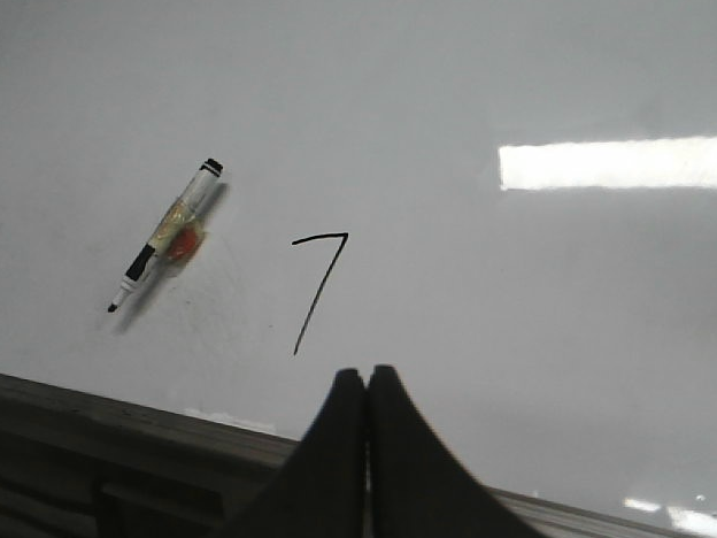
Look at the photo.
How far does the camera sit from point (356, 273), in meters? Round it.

Close to 0.38 meters.

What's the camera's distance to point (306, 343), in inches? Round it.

Maybe 15 inches.

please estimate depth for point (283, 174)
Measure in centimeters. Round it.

44 centimeters from the camera.

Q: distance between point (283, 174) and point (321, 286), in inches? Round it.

Roughly 4 inches.

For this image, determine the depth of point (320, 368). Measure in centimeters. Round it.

37 centimeters.

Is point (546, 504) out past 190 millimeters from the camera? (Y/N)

Y.

